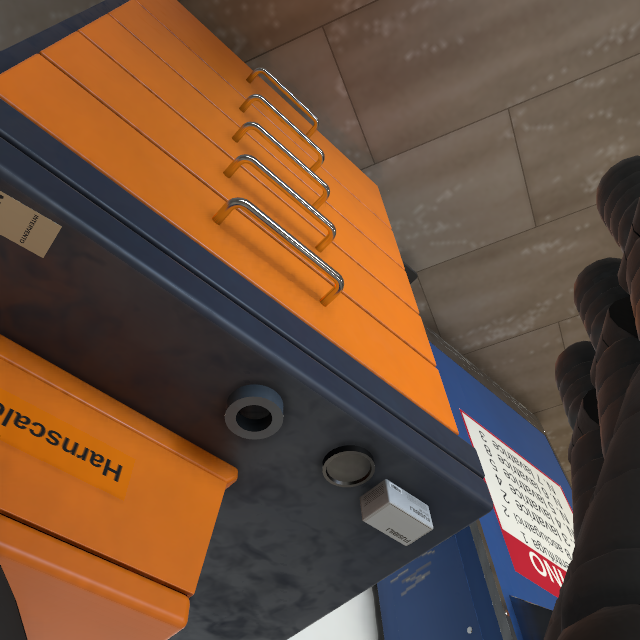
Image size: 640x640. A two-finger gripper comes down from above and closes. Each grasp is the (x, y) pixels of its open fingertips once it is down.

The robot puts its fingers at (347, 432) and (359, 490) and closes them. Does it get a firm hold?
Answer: No

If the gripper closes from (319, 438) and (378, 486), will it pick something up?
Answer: No

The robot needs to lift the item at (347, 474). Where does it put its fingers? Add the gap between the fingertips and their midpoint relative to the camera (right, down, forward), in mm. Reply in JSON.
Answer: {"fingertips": [[310, 467], [385, 459]], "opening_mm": 69, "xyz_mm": [26, 131, 551]}

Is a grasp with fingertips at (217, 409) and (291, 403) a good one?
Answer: Yes

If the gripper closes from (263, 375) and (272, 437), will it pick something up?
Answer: Yes

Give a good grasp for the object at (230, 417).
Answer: [[201, 399], [306, 416]]

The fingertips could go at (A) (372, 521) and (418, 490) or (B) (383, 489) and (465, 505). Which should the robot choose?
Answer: A

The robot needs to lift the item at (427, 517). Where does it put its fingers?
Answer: [[369, 525], [425, 488]]

